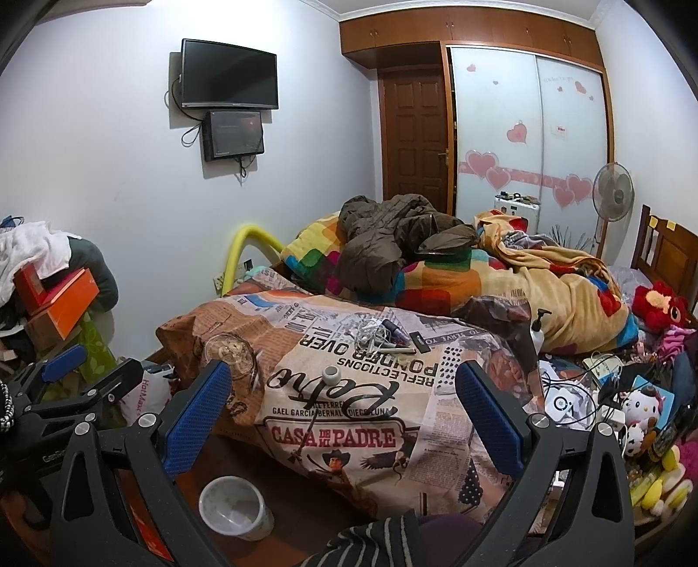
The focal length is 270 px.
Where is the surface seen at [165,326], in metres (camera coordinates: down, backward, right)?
(0.115, -0.683, -0.528)

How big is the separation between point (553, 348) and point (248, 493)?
99.5cm

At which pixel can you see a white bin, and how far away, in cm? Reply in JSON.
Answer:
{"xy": [233, 508], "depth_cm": 57.8}

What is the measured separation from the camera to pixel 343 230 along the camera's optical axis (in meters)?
1.053

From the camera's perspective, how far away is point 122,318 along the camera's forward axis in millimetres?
993

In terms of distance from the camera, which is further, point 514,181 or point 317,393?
point 514,181

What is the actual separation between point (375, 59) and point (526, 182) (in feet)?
6.525

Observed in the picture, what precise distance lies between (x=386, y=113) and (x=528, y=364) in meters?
3.053

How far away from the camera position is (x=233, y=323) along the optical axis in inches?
26.67

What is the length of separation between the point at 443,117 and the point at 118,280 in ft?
10.253

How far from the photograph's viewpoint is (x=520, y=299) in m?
0.631

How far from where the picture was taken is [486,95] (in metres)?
1.556

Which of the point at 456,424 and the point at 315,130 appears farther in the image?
the point at 315,130

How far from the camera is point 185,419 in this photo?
77 millimetres

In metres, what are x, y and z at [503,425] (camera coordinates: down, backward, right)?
(0.048, -0.073, 0.057)

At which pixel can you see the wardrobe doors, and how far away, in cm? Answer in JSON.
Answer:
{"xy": [528, 122], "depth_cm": 148.0}

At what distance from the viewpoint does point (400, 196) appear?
0.938 meters

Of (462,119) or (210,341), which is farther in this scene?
(462,119)

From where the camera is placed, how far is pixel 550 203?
65.72 inches

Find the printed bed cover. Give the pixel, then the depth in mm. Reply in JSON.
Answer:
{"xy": [349, 436], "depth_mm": 452}
